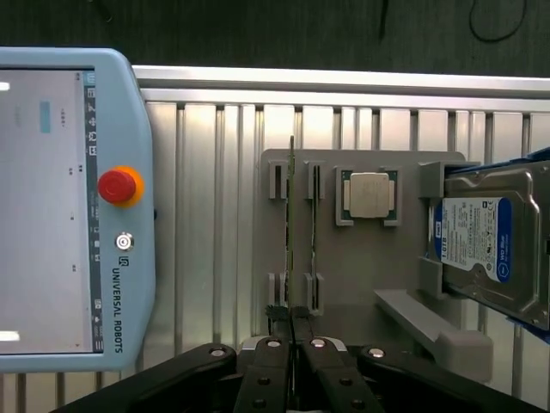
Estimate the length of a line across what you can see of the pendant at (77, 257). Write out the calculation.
Physical span ≈ 29.3 cm
Edge pixels: (77, 48), (77, 371)
Span in pixels = 371 - 48 = 323 px
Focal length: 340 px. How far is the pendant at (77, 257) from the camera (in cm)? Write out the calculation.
Distance = focal length · physical span / span in pixels = 340 · 29.3 / 323 = 30.8 cm
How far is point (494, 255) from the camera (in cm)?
23.9
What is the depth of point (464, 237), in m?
0.275
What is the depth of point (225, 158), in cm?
34.5
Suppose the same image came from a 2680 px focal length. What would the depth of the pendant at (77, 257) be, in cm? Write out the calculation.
Distance = focal length · physical span / span in pixels = 2680 · 29.3 / 323 = 243.1 cm
